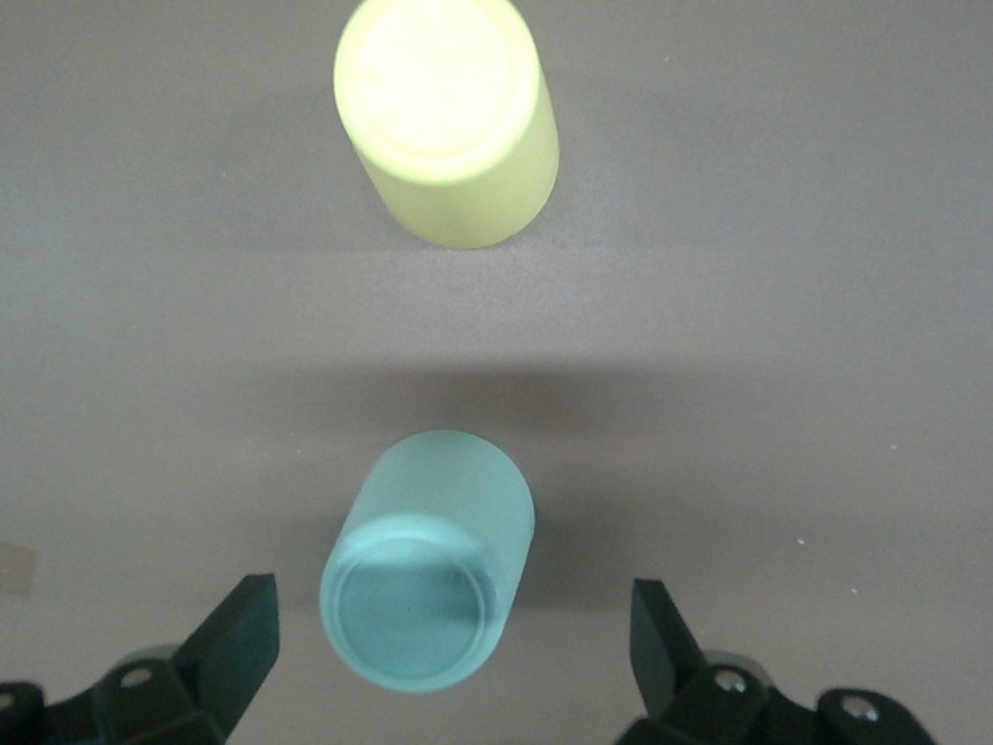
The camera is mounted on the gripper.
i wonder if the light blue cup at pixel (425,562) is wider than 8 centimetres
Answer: No.
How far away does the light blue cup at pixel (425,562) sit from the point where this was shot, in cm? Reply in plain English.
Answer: It's 17.0 centimetres away.
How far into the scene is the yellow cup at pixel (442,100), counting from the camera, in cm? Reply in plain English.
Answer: 16.0 centimetres, roughly.
